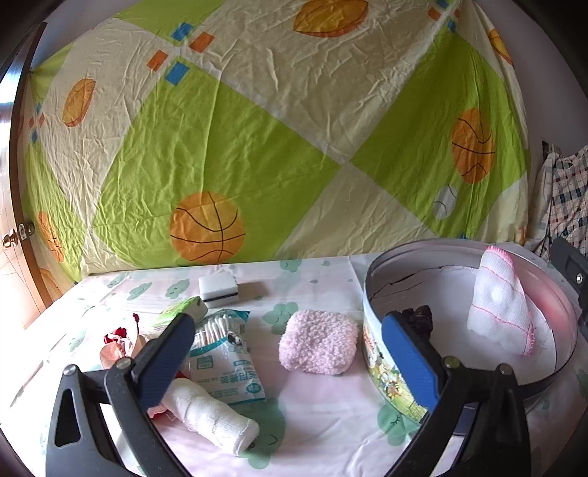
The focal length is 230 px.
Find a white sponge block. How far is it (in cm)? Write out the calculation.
Position in the image: (219, 290)
Opposite edges: (199, 294), (237, 284)
Span in the image = √((237 - 199)² + (294 - 284)²) = 39 px
Real span ≈ 5.7 cm
Distance from the camera = focal length × real span / span in the image = 230 × 5.7 / 39 = 33.6 cm
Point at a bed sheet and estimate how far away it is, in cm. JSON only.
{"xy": [321, 424], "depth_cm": 13.7}
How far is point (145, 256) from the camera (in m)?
0.41
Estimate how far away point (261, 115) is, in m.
0.30
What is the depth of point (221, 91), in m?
0.28
